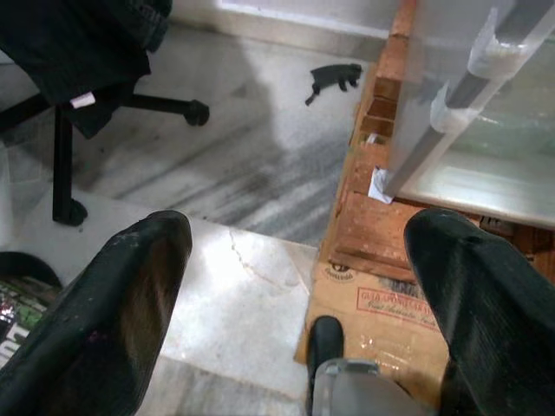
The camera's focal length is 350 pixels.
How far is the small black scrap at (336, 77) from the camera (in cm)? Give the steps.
True span ≈ 12.4 cm
Endpoints: (312, 87), (361, 68)
Span in the image = √((361 − 312)² + (87 − 68)²) = 53 px
Distance from the camera = focal length × true span / span in the image = 350 × 12.4 / 53 = 81.9 cm
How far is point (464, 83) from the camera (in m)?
0.26
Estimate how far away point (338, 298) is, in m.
0.69
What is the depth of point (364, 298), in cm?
68.4
